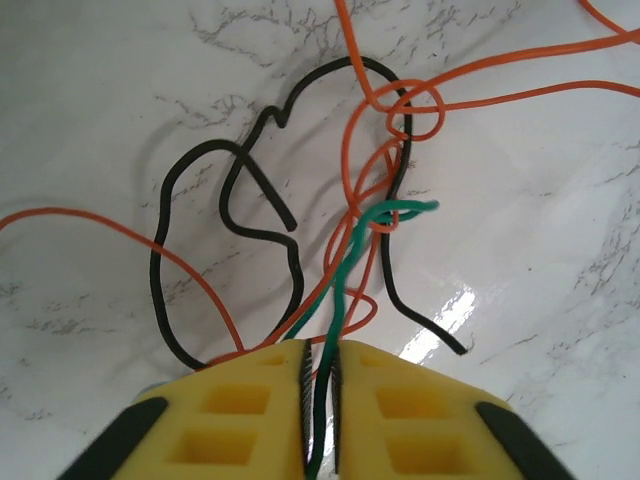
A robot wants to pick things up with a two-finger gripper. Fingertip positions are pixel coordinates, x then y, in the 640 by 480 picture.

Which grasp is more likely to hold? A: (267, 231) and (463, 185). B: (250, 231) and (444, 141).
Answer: A

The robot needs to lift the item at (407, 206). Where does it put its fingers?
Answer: [[354, 165], [390, 257]]

